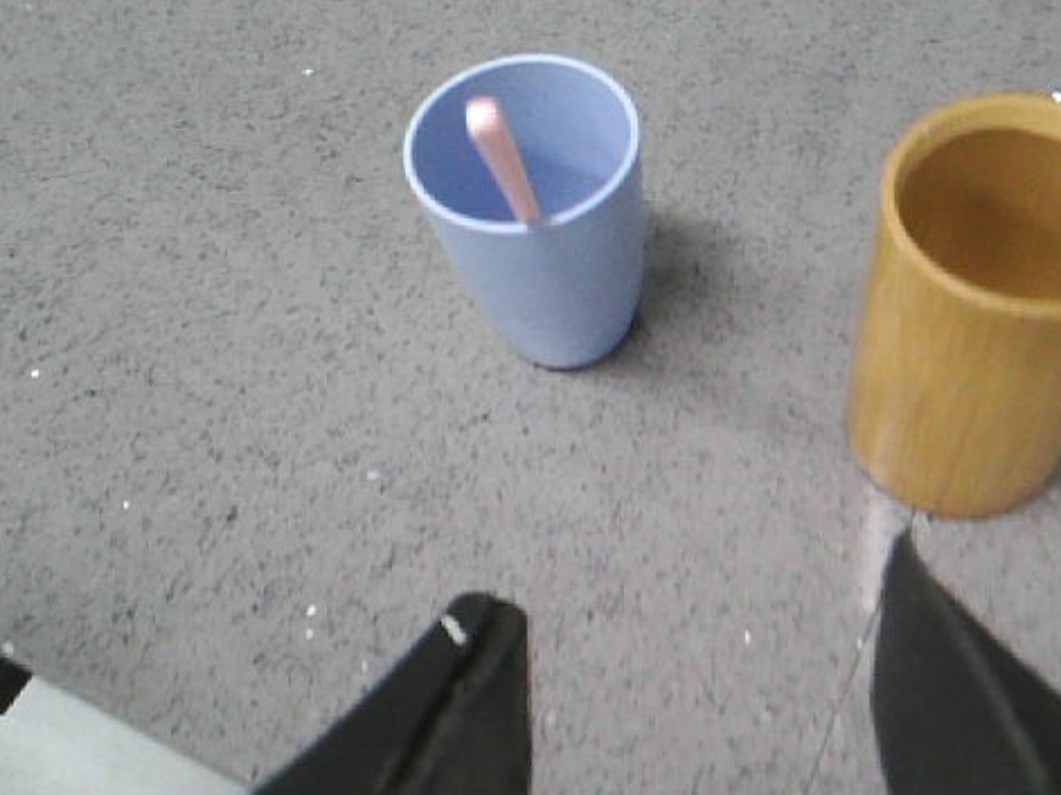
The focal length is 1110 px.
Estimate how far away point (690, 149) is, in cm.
50.3
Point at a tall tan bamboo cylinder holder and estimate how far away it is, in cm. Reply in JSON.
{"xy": [1032, 217], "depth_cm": 35.9}
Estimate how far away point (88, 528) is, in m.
0.418
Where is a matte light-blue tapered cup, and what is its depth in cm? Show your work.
Pixel: (557, 284)
Endpoints: (482, 63), (620, 339)
Apparent span = sqrt((620 - 482)^2 + (339 - 63)^2) = 309 px
True span: about 11.4 cm
Depth = focal length * true span / apparent span = 1110 * 11.4 / 309 = 41.0 cm
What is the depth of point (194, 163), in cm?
51.5
